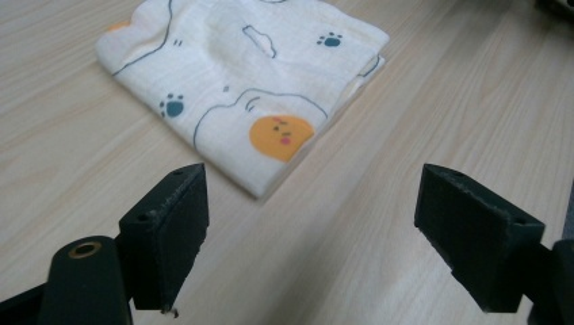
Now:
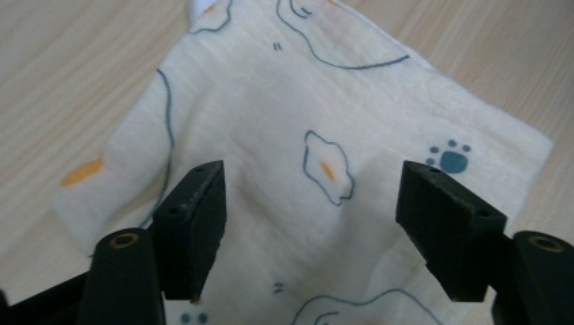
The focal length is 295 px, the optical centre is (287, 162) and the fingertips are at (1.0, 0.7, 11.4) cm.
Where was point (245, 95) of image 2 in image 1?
[214, 6]
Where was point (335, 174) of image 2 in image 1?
[265, 48]
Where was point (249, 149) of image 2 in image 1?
[214, 27]
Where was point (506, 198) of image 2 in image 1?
[360, 55]
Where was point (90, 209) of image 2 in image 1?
[121, 43]
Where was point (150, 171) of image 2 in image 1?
[158, 27]
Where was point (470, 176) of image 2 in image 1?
[341, 47]
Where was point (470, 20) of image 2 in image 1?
out of view
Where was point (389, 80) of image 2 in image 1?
[296, 6]
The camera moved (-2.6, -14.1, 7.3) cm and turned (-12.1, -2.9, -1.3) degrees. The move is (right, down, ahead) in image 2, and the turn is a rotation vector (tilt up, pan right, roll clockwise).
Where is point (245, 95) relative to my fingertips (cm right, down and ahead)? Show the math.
In image 1: (214, 6)
Lens distortion: small
Corrected for the turn = (214, 6) rotated by (12.1, 2.9, 1.3) degrees = (225, -84)
Shift in y = -84 - 95 = -179 px
Pixels from centre = -84 - 162 = -246 px
Depth = (focal length * move down - pixels from centre * move ahead) / shift = (295 * (-14.1) - (-246) * 7.3) / (-179) = (-4159.5 - (-1795.8)) / (-179) = -2363.7 / (-179) = 13.2 cm
Right of the camera = (x - centre x) * depth / focal length = (245 - 287) * 13.2 / 295 = -1.9 cm
Down from the camera = (y - centre y) * depth / focal length = (95 - 162) * 13.2 / 295 = -3.0 cm
Offset = (right, down, depth) - fingertips = (-1.9, -3.0, 13.2) - (1.0, 0.7, 11.4) = (-2.9, -3.7, 1.8) cm
Between the fingers? no
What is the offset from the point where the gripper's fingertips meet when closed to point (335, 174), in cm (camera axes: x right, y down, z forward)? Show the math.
In image 1: (265, 48)
Lens distortion: small
Corrected for the turn = (265, 48) rotated by (12.1, 2.9, 1.3) degrees = (282, -31)
Shift in y = -31 - 174 = -205 px
Pixels from centre = -31 - 162 = -193 px
Depth = (focal length * move down - pixels from centre * move ahead) / shift = (295 * (-14.1) - (-193) * 7.3) / (-205) = (-4159.5 - (-1408.9)) / (-205) = -2750.6 / (-205) = 13.4 cm
Right of the camera = (x - centre x) * depth / focal length = (335 - 287) * 13.4 / 295 = 2.2 cm
Down from the camera = (y - centre y) * depth / focal length = (174 - 162) * 13.4 / 295 = 0.5 cm
Offset = (right, down, depth) - fingertips = (2.2, 0.5, 13.4) - (1.0, 0.7, 11.4) = (1.2, -0.2, 2.0) cm
Between the fingers? no
